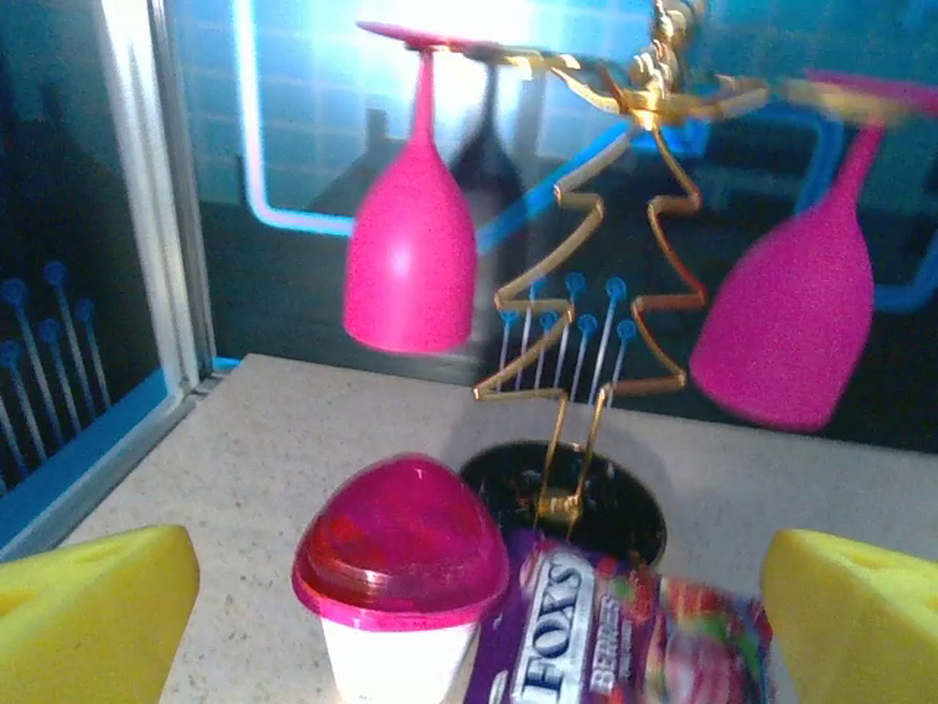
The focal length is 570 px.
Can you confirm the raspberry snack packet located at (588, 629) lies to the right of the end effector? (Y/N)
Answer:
Y
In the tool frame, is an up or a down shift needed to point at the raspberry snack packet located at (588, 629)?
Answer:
down
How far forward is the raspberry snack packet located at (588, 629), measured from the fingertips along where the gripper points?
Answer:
0.136 m
